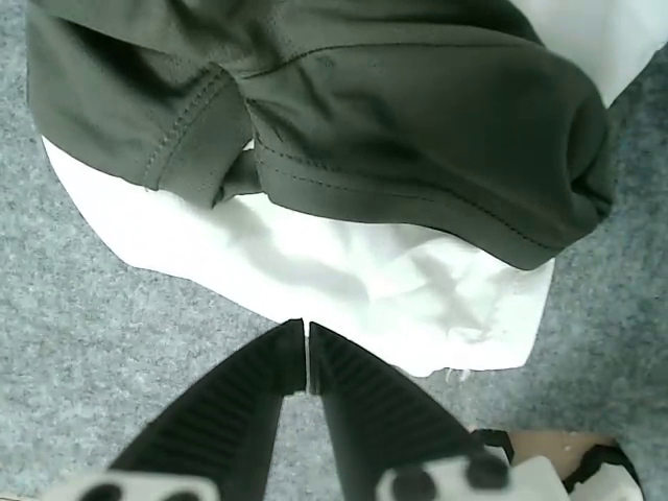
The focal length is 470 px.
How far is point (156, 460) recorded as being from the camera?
0.083 metres

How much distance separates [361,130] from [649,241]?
0.128 metres

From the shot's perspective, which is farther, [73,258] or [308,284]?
[73,258]

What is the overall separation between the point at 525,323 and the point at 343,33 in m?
0.117

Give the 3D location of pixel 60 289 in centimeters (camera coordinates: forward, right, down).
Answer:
(21.3, -12.3, 1.7)

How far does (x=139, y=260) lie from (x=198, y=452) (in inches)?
4.07

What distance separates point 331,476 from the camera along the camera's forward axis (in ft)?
0.767

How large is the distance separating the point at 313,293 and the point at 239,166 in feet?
0.159

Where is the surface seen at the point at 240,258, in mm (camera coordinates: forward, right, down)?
(156, -31, 2)

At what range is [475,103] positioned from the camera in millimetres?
130

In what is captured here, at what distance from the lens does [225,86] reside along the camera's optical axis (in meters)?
0.139

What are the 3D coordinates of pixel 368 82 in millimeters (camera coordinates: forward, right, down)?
(138, 11, -49)

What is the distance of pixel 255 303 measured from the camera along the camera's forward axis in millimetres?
159

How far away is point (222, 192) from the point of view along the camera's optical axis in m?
0.154

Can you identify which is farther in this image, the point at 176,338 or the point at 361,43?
the point at 176,338

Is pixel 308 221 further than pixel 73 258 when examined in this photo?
No

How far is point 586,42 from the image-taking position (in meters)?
0.160

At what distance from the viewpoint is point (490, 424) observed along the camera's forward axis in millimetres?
213

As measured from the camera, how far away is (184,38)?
121 mm

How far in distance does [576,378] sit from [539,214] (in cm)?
10.6

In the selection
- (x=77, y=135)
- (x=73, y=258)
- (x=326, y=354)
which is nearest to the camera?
(x=326, y=354)

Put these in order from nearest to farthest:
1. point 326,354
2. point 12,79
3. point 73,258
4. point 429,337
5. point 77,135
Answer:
point 326,354 < point 77,135 < point 429,337 < point 12,79 < point 73,258

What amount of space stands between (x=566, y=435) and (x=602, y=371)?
3.7cm
